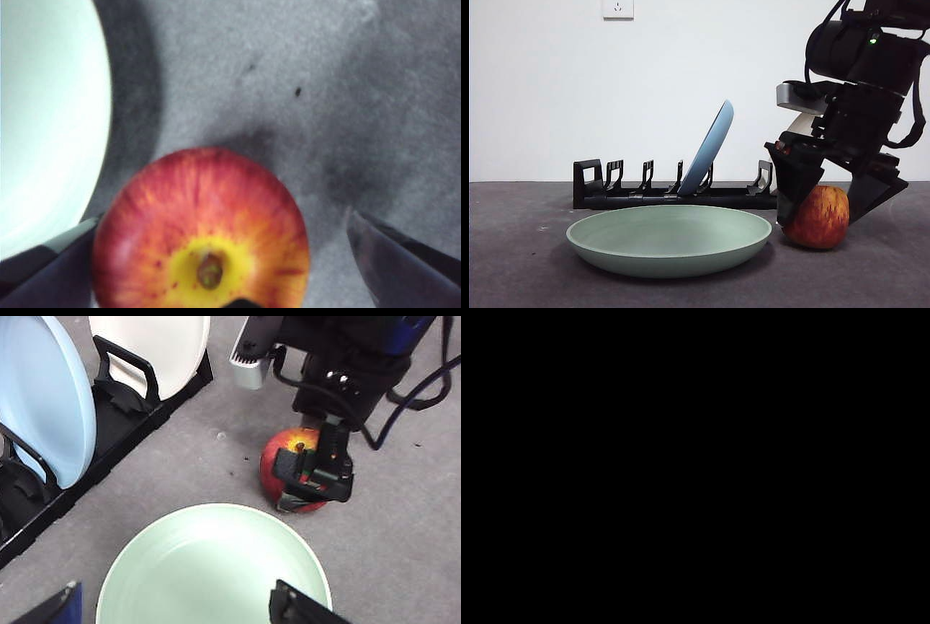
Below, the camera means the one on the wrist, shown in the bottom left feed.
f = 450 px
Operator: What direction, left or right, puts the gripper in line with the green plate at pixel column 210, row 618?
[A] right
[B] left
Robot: [A]
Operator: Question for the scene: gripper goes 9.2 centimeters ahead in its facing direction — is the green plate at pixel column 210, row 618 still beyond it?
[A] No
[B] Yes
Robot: [B]
